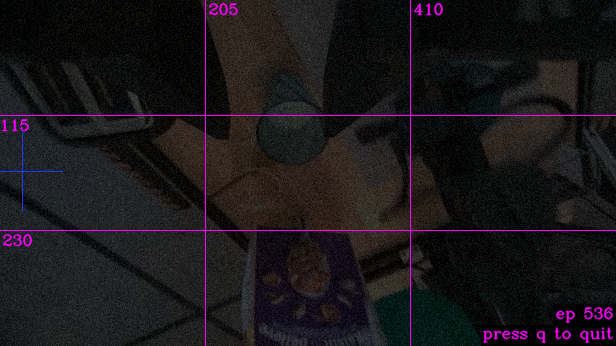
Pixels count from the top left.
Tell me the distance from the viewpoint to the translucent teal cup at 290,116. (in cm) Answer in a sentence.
The camera sees the translucent teal cup at 290,116 at a depth of 45.5 centimeters.
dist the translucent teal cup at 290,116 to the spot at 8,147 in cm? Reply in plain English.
Straight-line distance, the translucent teal cup at 290,116 to the spot at 8,147: 166.9 centimeters.
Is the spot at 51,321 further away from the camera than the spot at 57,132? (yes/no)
yes
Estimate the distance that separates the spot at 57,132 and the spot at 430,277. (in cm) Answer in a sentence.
The real-world distance between the spot at 57,132 and the spot at 430,277 is approximately 70.4 centimeters.
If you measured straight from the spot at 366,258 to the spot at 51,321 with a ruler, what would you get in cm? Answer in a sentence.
The direct distance between the spot at 366,258 and the spot at 51,321 works out to 255.9 centimeters.
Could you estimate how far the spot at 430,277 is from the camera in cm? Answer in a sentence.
Measured from the camera, the spot at 430,277 is 69.0 centimeters away.
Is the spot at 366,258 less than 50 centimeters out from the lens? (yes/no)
no
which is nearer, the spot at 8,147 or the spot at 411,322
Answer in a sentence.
Looking at the spot at 8,147 and the spot at 411,322, the camera sits closer to the spot at 8,147.
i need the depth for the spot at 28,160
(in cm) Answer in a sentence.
As far as I can tell, the spot at 28,160 is 147.1 centimeters from the camera.
